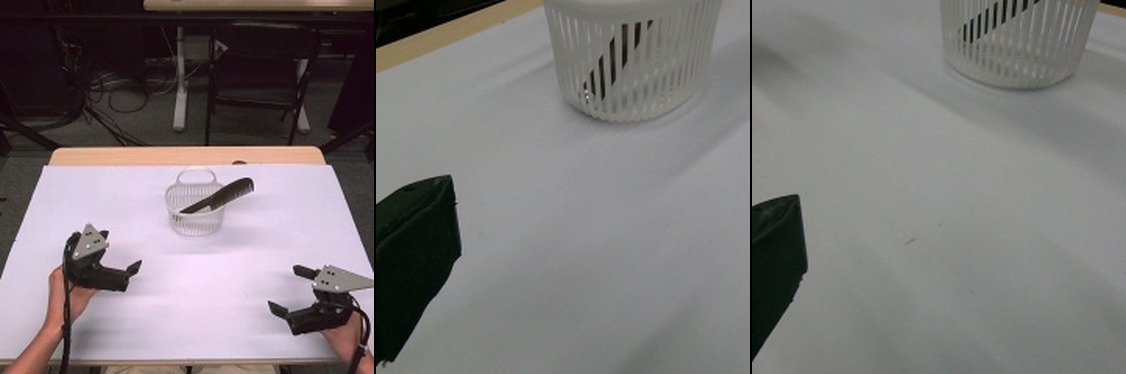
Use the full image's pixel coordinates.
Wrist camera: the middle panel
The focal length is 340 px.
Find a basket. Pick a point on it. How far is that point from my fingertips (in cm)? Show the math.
Where the fingertips would meet: pixel (630, 193), depth ~ 11.2 cm
Basket: pixel (632, 59), depth ~ 20.9 cm
Forward = object depth - fingertip depth = 20.9 - 11.2 = 9.7 cm
Right of the fingertips ~ 1.0 cm
Down from the fingertips ~ -8.1 cm
Straight-line distance = sqrt(forward**2 + right**2 + down**2) = sqrt(9.7**2 + 1.0**2 + (-8.1)**2) = 12.7 cm
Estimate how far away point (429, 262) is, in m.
0.077
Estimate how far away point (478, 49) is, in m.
0.338
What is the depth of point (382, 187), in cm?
22.5
